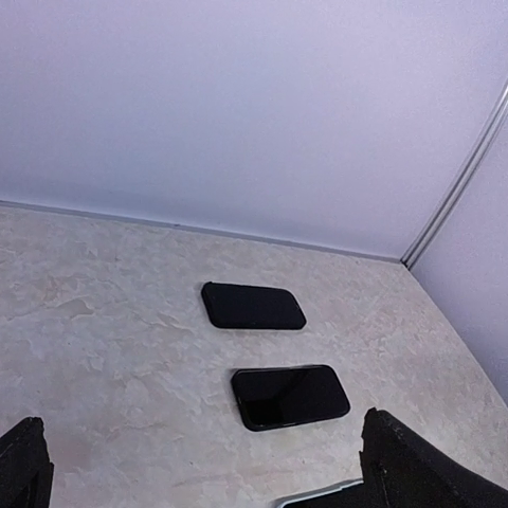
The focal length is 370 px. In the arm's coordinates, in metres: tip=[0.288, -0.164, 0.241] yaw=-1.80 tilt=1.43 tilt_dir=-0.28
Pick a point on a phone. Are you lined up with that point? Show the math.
Phone: pixel (291, 396)
Going straight down, the gripper lands: below the image
Gap right in the image ~ 0.189 m
Gap up in the image ~ 0.189 m
Image right, in the arm's axes = (cos(yaw), sin(yaw)) = (cos(-1.80), sin(-1.80)) = (-0.227, -0.974)
Image up, in the arm's axes = (-sin(yaw), cos(yaw)) = (0.974, -0.227)
Move = gap right * image right + gap up * image up = 0.189 * (-0.227, -0.974) + 0.189 * (0.974, -0.227) = (0.141, -0.227) m
Goal = tip + move = (0.288, -0.164) + (0.141, -0.227) = (0.429, -0.391) m
Distance to move = sqrt(0.141**2 + (-0.227)**2) = 0.267 m
Lined up (within 0.02 m)? 0.267 >= 0.02, so no
